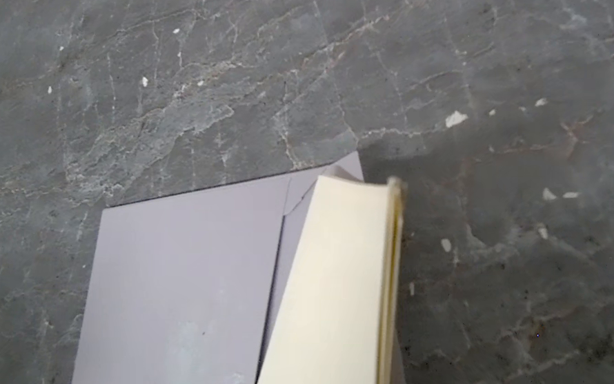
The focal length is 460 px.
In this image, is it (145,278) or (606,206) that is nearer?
(606,206)

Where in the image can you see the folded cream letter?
[318,363]

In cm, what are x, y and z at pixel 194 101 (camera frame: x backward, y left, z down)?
(-21.1, 4.6, -3.6)

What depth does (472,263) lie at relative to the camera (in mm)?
127

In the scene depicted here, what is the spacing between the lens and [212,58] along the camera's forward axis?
0.214 meters

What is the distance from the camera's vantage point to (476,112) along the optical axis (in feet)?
0.460

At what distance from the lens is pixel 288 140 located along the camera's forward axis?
0.177 metres

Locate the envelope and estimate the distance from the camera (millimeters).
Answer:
(161, 363), 174 millimeters

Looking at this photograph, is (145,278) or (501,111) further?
(145,278)

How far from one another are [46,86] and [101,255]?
11.6cm

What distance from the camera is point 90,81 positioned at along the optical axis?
10.11 inches

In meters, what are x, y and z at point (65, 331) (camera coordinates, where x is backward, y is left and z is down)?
(-0.207, 0.096, 0.054)

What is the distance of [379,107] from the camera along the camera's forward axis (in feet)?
0.524

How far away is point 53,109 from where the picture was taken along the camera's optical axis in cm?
26.6

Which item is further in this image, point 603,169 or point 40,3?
point 40,3

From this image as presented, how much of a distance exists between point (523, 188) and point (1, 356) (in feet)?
0.740

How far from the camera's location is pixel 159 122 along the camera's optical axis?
21.9cm

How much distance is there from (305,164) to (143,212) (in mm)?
76

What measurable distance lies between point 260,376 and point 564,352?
91 millimetres
